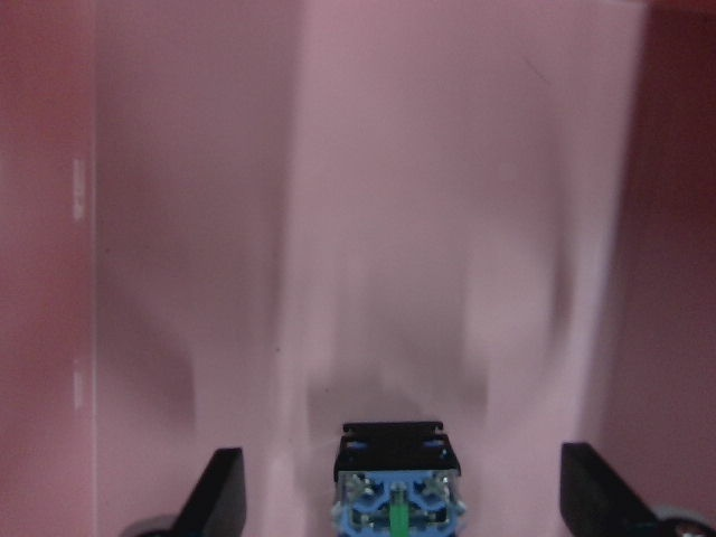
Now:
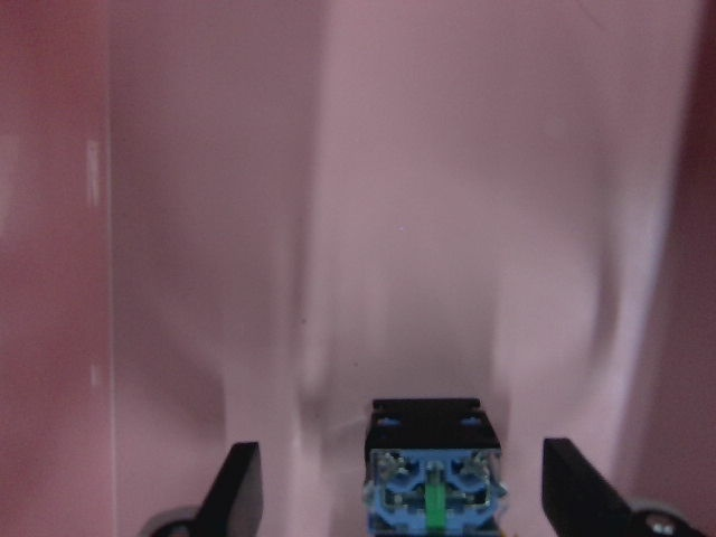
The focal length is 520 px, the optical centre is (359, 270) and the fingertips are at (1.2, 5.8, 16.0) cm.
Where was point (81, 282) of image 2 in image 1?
[65, 292]
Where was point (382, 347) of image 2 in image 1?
[351, 372]
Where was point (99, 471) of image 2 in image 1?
[79, 474]
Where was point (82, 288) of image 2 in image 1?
[66, 297]
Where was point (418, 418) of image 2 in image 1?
[384, 441]
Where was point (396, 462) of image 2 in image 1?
[362, 483]
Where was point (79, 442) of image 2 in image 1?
[61, 444]
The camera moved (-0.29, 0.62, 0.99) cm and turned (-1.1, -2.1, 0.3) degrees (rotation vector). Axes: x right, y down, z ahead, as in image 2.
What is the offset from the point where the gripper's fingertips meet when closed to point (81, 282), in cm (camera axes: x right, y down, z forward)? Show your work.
Match in image 1: (65, 292)
Lens distortion: small
Corrected for the turn = (65, 292) rotated by (1.1, 2.1, -0.3) degrees = (90, 283)
Parallax in x = 90 - 81 = 9 px, too small to triangulate
Estimated depth ≈ 14.2 cm
Right of the camera = (x - centre x) * depth / focal length = (81 - 359) * 14.2 / 520 = -7.6 cm
Down from the camera = (y - centre y) * depth / focal length = (282 - 270) * 14.2 / 520 = 0.3 cm
Offset = (right, down, depth) - fingertips = (-7.6, 0.3, 14.2) - (1.2, 5.8, 16.0) = (-8.8, -5.5, -1.8) cm
Between the fingers? no
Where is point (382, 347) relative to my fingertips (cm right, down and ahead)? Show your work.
Match in image 1: (351, 372)
Lens distortion: small
Corrected for the turn = (351, 372) rotated by (1.1, 2.1, -0.3) degrees = (371, 362)
Parallax in y = 362 - 347 = 15 px
Pixels from centre = 362 - 270 = 92 px
Depth = (focal length * move down - pixels from centre * move ahead) / parallax = (520 * 0.62 - 92 * 0.99) / 15 = (322.4 - 91.08) / 15 = 231.32 / 15 = 15.4 cm
Right of the camera = (x - centre x) * depth / focal length = (382 - 359) * 15.4 / 520 = 0.7 cm
Down from the camera = (y - centre y) * depth / focal length = (347 - 270) * 15.4 / 520 = 2.3 cm
Offset = (right, down, depth) - fingertips = (0.7, 2.3, 15.4) - (1.2, 5.8, 16.0) = (-0.5, -3.5, -0.6) cm
Between the fingers? no
